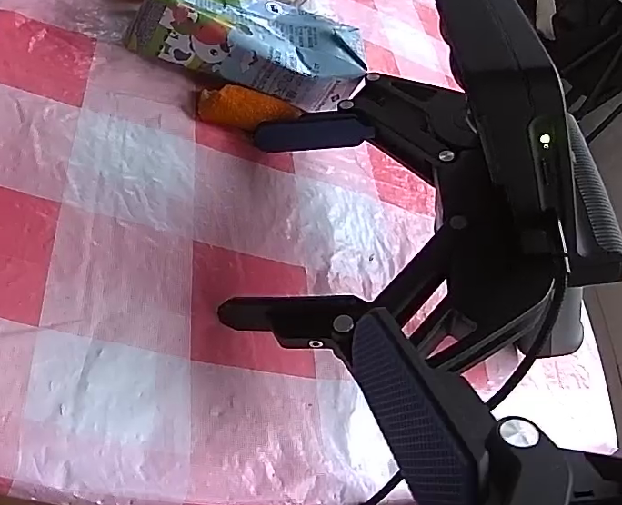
Seen from the camera, pixel (x=620, y=143) lies at a depth of 127.9 centimetres.
The scene depth at pixel (x=464, y=212) is 22.1 centimetres.
The straight-line distance between pixel (x=80, y=219) and pixel (x=620, y=143) is 142.6 centimetres.
Measured point to point, pixel (x=546, y=292) and pixel (x=464, y=212) are 4.9 centimetres apart.
The z-distance from the camera to pixel (x=80, y=219) is 20.5 centimetres.
Seen from the camera, of pixel (x=400, y=147) and pixel (x=546, y=292) the further one is pixel (x=400, y=147).
